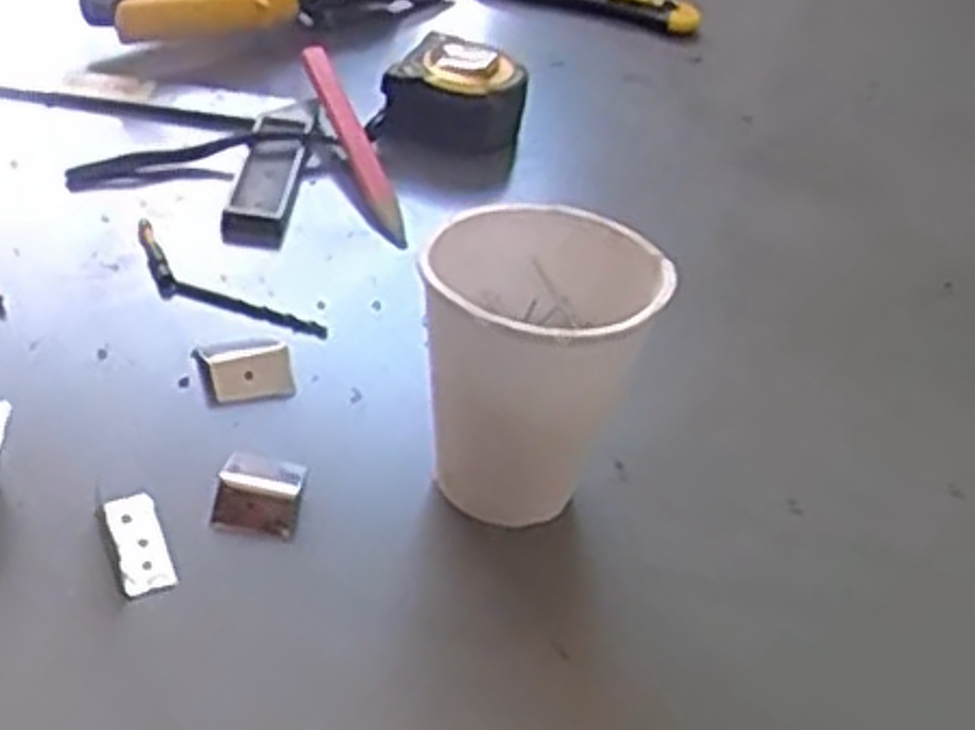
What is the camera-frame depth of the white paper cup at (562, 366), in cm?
40.5
